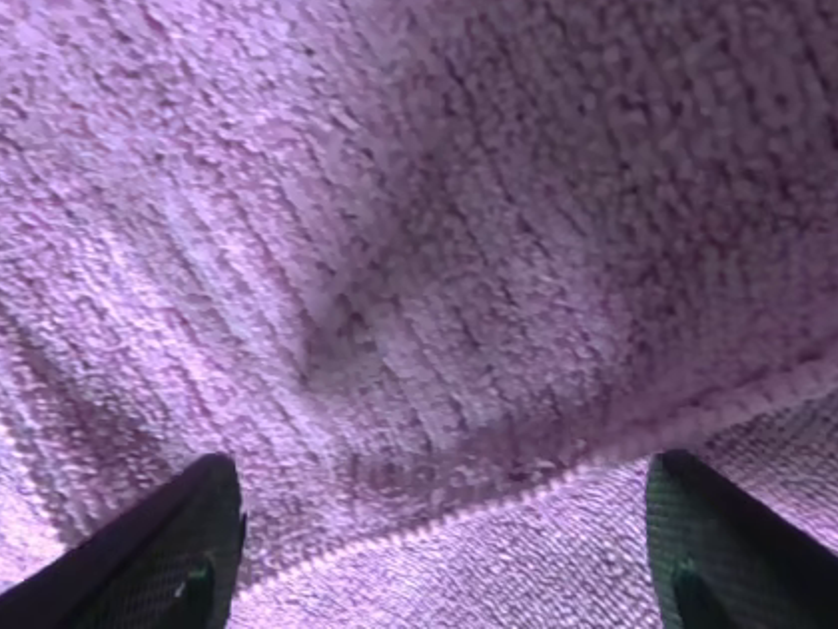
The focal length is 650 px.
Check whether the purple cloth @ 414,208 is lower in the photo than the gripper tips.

no

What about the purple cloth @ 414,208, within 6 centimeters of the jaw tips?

yes

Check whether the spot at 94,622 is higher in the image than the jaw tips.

no

